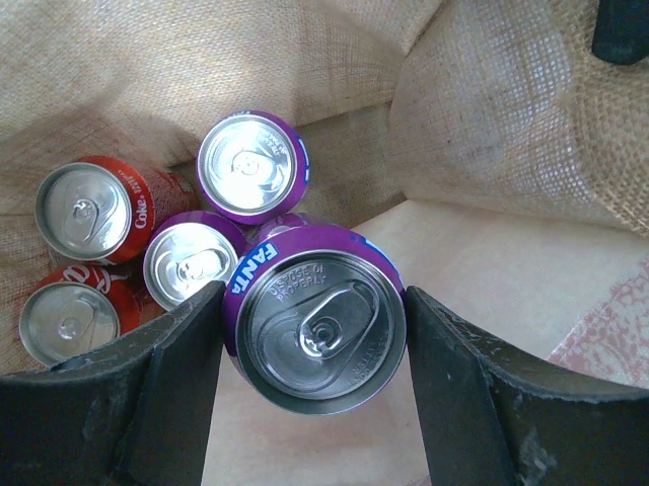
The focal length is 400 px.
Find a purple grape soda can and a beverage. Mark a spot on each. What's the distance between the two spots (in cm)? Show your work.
Purple grape soda can: pixel (314, 316), depth ≈ 12.2 cm
Beverage: pixel (82, 306), depth ≈ 22.5 cm
Gap across the image ≈ 13.6 cm
Depth gap = 22.5 - 12.2 = 10.3 cm
Total distance = √(gap across the image² + depth gap²) = √(13.6² + 10.3²) = 17.1 cm
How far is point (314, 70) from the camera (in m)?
0.251
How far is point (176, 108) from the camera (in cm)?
25.0
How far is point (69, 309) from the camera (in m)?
0.225
